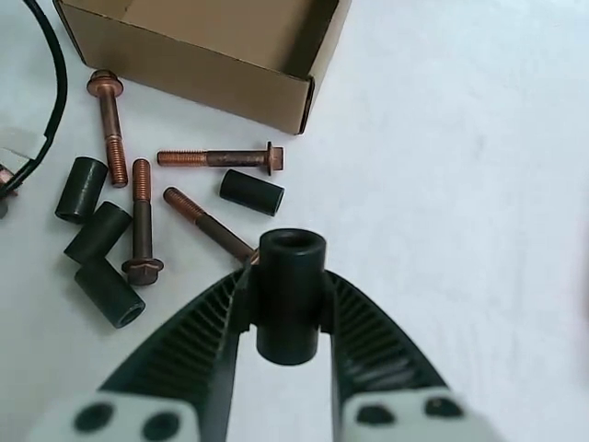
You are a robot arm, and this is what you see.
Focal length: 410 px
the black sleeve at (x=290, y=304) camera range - 5.1 in
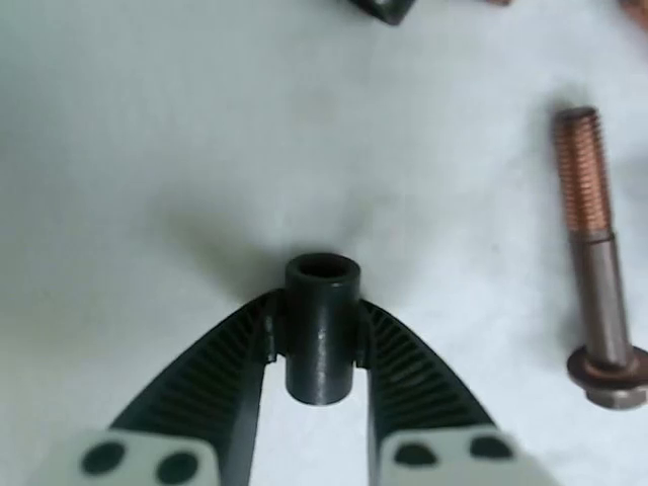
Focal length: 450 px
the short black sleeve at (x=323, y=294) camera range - 4.4 in
